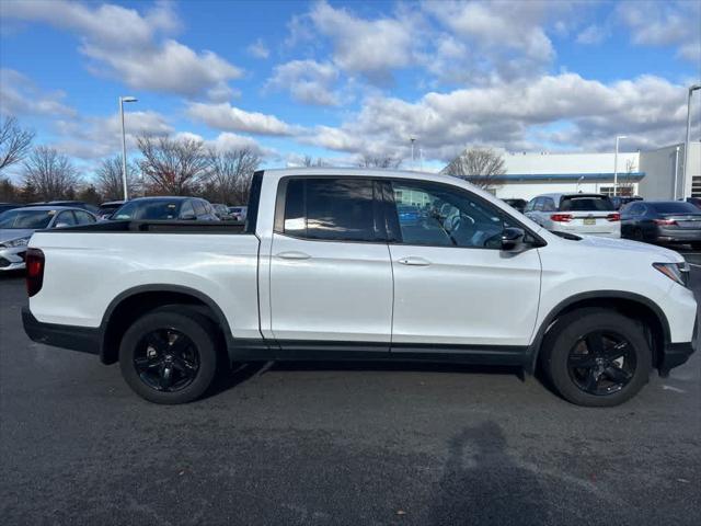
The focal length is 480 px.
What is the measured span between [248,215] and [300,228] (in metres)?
0.49

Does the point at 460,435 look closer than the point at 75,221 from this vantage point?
Yes

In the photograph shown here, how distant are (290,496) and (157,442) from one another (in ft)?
4.02

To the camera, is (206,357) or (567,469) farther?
(206,357)

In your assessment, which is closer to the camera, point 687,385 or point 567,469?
point 567,469

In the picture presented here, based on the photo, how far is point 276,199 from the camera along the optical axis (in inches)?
154

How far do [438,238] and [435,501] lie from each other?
192 cm

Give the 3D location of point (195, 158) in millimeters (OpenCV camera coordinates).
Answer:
(-12947, -8738, 40094)

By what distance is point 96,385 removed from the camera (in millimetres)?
4477

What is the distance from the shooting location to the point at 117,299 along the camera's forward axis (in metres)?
3.81

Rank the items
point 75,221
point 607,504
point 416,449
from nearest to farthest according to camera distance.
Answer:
point 607,504 → point 416,449 → point 75,221

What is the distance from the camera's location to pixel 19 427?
3625 millimetres

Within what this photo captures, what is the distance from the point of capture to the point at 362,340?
3.84m

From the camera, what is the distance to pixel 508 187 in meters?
57.0

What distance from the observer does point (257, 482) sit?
294 cm

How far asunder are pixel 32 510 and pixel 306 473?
5.04ft

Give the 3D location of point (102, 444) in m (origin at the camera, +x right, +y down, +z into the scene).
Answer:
(-1.76, 1.29, 3.41)

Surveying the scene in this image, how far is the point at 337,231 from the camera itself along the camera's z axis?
3.84 m

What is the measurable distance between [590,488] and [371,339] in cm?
175

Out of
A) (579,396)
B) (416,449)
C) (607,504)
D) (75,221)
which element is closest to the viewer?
(607,504)

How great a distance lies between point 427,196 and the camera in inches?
155

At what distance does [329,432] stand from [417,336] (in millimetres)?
997

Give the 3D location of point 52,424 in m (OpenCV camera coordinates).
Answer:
(-2.30, 1.24, 3.69)
